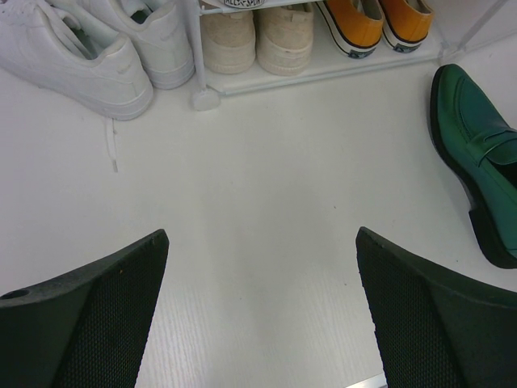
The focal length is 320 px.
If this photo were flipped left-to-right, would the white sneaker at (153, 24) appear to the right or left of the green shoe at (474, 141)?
right
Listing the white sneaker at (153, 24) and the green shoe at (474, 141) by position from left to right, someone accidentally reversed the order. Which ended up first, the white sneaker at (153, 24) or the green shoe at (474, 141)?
the green shoe
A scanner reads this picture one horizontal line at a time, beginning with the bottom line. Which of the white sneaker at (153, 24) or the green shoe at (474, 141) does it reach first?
the green shoe
